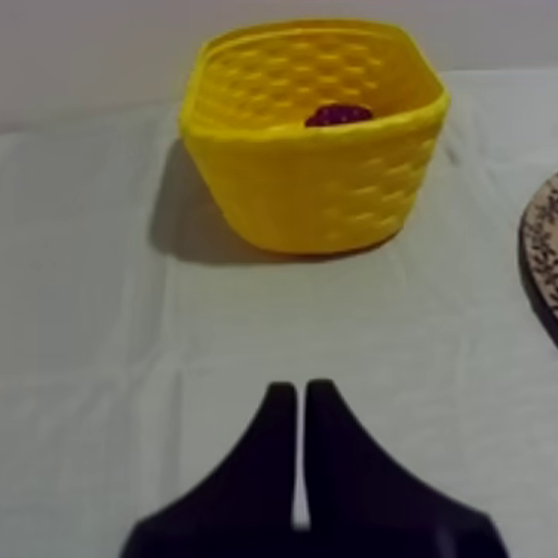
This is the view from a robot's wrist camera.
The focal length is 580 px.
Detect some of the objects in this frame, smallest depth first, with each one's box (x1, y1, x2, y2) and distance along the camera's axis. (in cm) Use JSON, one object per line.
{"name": "yellow basket", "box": [181, 19, 448, 254], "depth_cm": 37.5}
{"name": "red toy fruit", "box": [306, 104, 372, 128], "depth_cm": 49.0}

